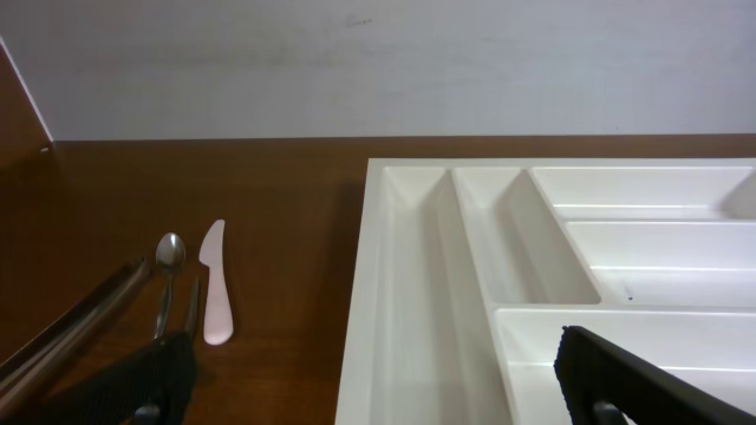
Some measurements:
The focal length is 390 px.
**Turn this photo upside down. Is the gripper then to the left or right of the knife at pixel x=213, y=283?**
left

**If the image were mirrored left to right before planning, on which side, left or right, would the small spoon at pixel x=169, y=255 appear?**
right

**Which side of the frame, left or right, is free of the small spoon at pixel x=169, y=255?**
right

